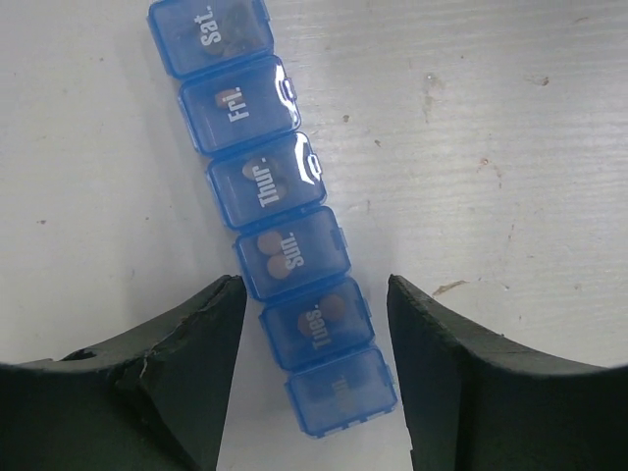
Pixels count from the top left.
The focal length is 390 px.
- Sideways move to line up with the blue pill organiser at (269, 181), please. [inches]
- 0.7 inches to the left, approximately.
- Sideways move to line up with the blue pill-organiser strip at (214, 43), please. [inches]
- 1.4 inches to the left, approximately.
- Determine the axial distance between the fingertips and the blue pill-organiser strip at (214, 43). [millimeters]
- Roughly 55 millimeters ahead of the tips.
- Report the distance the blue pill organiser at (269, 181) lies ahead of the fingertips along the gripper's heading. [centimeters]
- Approx. 2.3 centimeters.
